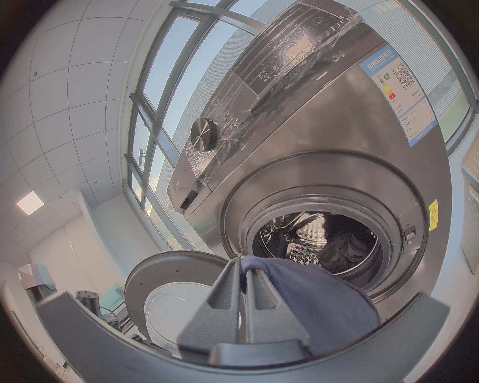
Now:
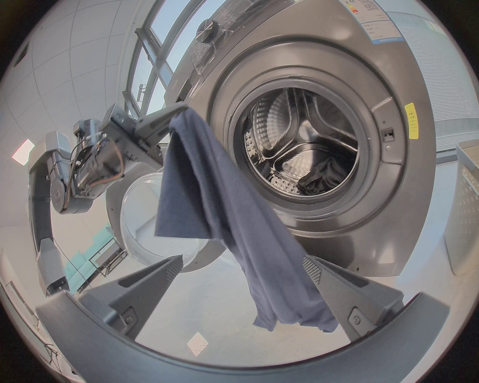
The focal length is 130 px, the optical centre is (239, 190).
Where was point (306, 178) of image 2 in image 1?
[327, 257]
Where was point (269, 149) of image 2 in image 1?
[281, 219]
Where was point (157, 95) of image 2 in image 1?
[157, 159]
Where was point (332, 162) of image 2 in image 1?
[351, 238]
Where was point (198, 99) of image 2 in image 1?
[208, 207]
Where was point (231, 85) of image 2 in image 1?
[243, 200]
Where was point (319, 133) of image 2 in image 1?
hidden
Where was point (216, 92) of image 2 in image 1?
[227, 205]
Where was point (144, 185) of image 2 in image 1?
[166, 294]
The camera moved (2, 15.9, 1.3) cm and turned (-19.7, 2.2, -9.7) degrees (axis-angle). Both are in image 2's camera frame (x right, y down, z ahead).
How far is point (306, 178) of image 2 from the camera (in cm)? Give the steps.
In image 1: (327, 257)
Lens distortion: too large to triangulate
Depth by eye ≈ 37.3 cm
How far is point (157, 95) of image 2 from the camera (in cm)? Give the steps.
In image 1: (157, 159)
Lens distortion: too large to triangulate
Depth by eye ≈ 142.8 cm
